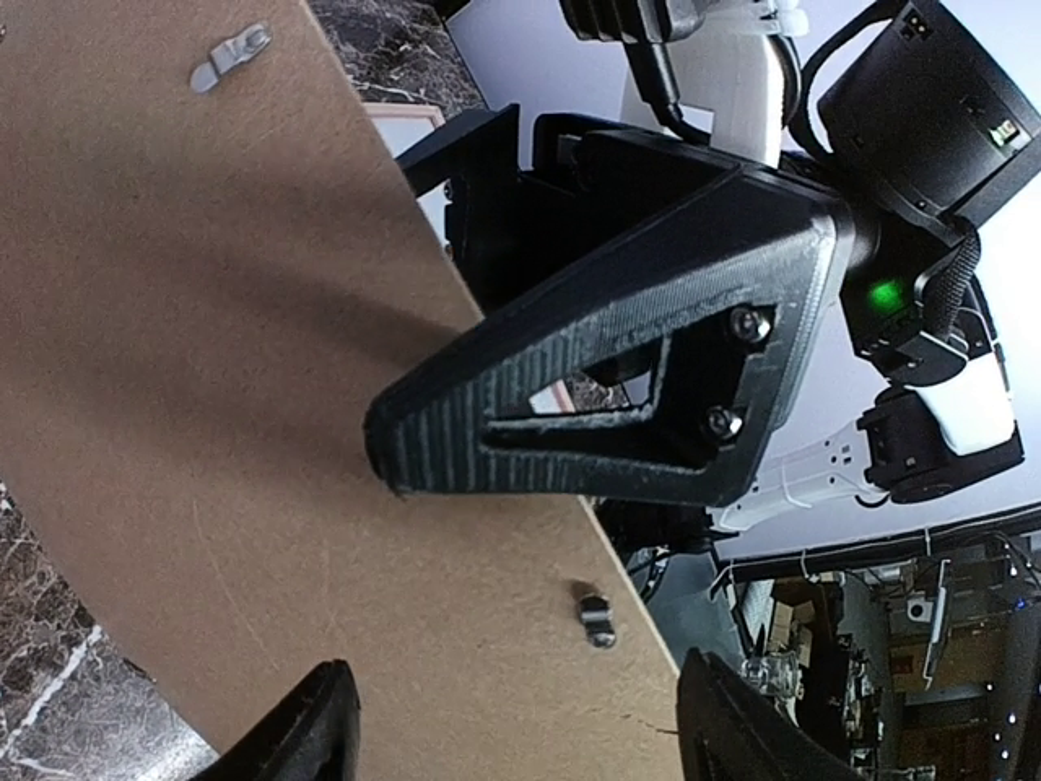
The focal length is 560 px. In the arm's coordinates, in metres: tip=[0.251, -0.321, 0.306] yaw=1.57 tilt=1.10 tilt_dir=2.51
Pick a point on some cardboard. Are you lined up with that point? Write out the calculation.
Cardboard: at (222, 264)
Spot straight below the gripper: (153, 608)
Error right in the image ≈ -0.050 m, ignoring height (the point only appears right of the landing spot because of the viewpoint)
Error up in the image ≈ 0.092 m
Image right, in the arm's axes = (cos(yaw), sin(yaw)) = (cos(1.57), sin(1.57)) = (0.001, 1.000)
Image up, in the arm's axes = (-sin(yaw), cos(yaw)) = (-1.000, 0.001)
Move = error right × image right + error up × image up = -0.050 × (0.001, 1.000) + 0.092 × (-1.000, 0.001) = (-0.092, -0.050) m
Target = tip + move = (0.251, -0.321) + (-0.092, -0.050) = (0.159, -0.371) m
Length of the move = √((-0.092)² + (-0.050)²) = 0.105 m
Lined up (within 0.02 m)? 0.105 ≥ 0.02, so no
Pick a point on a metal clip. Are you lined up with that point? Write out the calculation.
Metal clip: at (251, 41)
Spot straight below the gripper: (153, 608)
Error right in the image ≈ -0.070 m, ignoring height (the point only appears right of the landing spot because of the viewpoint)
Error up in the image ≈ 0.130 m
Image right, in the arm's axes = (cos(yaw), sin(yaw)) = (cos(1.57), sin(1.57)) = (0.001, 1.000)
Image up, in the arm's axes = (-sin(yaw), cos(yaw)) = (-1.000, 0.001)
Move = error right × image right + error up × image up = -0.070 × (0.001, 1.000) + 0.130 × (-1.000, 0.001) = (-0.130, -0.070) m
Target = tip + move = (0.251, -0.321) + (-0.130, -0.070) = (0.121, -0.391) m
Length of the move = √((-0.130)² + (-0.070)²) = 0.148 m
Lined up (within 0.02 m)? 0.148 ≥ 0.02, so no
